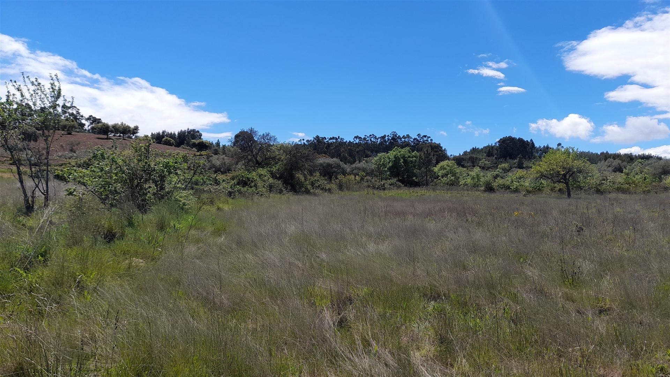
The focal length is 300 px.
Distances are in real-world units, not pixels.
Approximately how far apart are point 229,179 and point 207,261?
53.3ft

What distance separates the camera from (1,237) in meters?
4.04

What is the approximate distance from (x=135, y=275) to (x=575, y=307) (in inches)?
208

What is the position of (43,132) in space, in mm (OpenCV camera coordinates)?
(-6663, -1286, 6898)

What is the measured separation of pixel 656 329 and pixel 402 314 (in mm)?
2266

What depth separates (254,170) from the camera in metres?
26.3

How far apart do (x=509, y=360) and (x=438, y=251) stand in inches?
112

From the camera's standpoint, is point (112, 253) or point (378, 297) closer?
point (378, 297)

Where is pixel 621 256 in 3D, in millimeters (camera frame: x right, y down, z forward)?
(4726, 1114, 4988)

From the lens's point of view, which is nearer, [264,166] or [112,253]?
[112,253]

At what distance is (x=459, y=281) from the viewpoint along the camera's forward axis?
12.8 feet

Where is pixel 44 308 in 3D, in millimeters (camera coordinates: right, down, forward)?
(-2533, 1048, 2635)

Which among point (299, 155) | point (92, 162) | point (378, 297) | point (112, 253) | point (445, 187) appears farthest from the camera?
point (445, 187)

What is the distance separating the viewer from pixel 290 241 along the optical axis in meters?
5.81

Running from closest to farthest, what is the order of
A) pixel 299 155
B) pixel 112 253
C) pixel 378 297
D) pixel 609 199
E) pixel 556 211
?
pixel 378 297 → pixel 112 253 → pixel 556 211 → pixel 609 199 → pixel 299 155

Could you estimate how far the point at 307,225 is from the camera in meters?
7.34

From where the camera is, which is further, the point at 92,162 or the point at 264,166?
the point at 264,166

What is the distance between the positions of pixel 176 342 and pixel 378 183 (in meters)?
31.3

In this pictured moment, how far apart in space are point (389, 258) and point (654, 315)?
116 inches

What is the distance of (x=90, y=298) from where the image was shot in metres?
3.07

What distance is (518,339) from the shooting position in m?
2.67

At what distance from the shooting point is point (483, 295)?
11.8 feet

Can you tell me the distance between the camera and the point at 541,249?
544 centimetres
